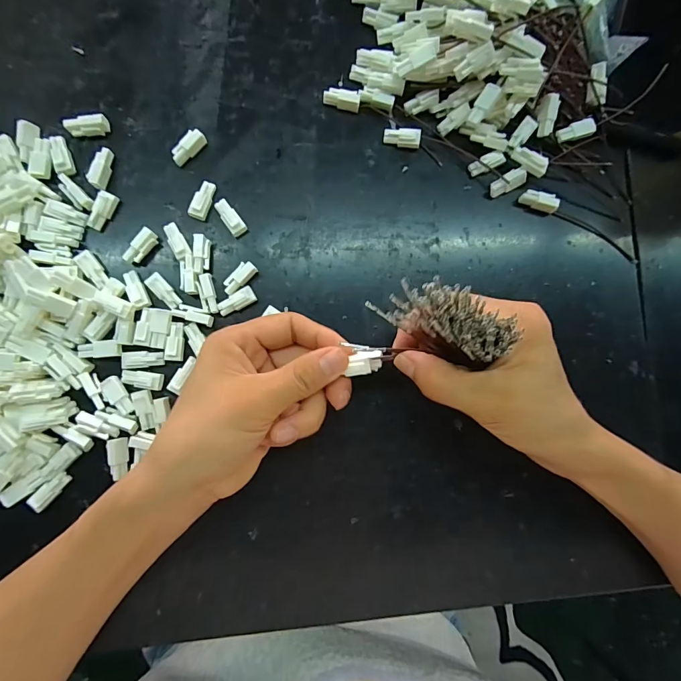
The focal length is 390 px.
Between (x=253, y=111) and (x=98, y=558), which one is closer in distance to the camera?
(x=98, y=558)

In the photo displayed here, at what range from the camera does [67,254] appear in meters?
0.25

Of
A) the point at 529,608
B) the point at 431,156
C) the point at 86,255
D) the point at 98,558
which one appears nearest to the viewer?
the point at 98,558

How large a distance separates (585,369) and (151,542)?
0.29 meters

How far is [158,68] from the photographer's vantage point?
0.888 feet

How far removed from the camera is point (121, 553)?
0.636 feet

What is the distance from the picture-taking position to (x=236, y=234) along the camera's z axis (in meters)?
0.26

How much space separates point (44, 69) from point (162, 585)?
1.139 feet

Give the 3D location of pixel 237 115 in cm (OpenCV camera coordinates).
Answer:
(-7.1, -15.6, 27.3)

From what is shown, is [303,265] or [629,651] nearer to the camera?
[303,265]

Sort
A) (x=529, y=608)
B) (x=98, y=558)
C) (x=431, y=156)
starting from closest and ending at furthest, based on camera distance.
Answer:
1. (x=98, y=558)
2. (x=431, y=156)
3. (x=529, y=608)

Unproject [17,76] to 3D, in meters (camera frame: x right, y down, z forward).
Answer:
(-0.216, -0.176, 0.263)

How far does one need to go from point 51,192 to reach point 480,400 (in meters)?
0.29

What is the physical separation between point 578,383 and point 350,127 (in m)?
0.24

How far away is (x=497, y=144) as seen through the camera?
0.884 feet

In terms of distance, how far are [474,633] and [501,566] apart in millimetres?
339

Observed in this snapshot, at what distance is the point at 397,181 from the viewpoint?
0.28 meters

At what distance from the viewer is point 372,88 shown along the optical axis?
10.55 inches

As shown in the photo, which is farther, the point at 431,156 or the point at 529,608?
the point at 529,608

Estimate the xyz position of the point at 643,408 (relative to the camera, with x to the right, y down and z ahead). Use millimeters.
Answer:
(214, 48, 278)

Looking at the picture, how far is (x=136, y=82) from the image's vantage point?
10.63 inches

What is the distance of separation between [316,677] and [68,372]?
0.809 feet

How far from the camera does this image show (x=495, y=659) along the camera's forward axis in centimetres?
50.0
